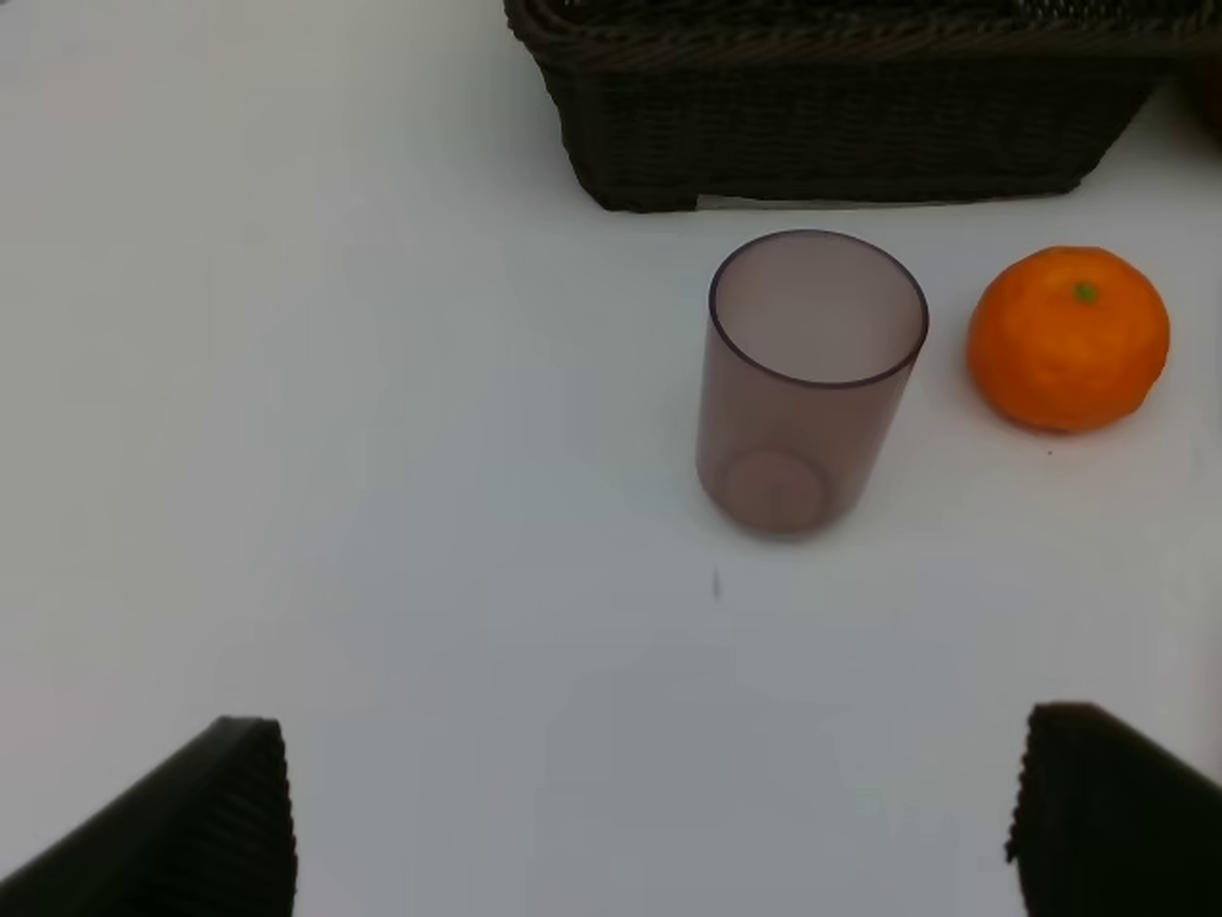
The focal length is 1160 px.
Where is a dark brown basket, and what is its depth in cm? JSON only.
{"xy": [841, 115], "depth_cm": 48.1}
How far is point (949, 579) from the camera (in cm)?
42.1
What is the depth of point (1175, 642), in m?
0.406
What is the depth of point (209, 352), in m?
0.483
